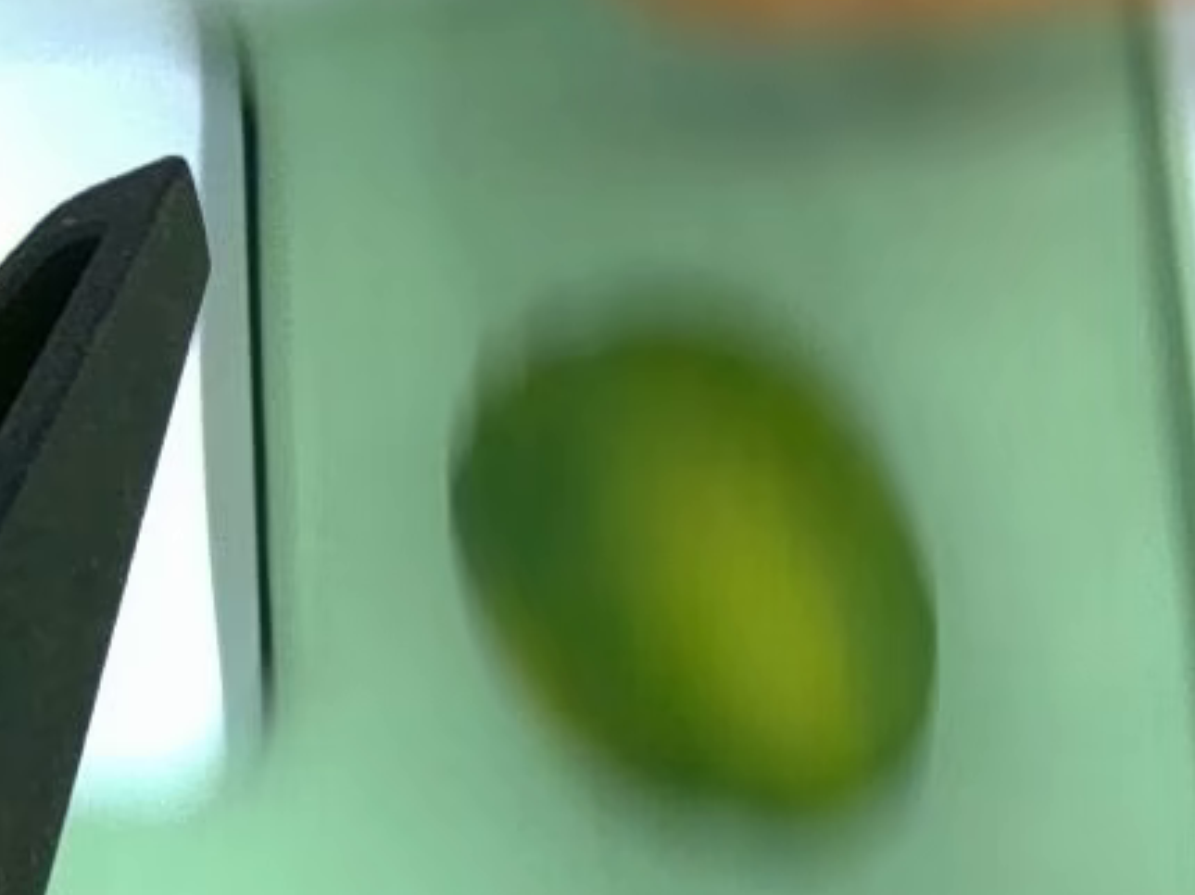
From the lens, the green fruit is about 0.249m away.
From the image, the width of the green fruit is estimated at 0.061m.
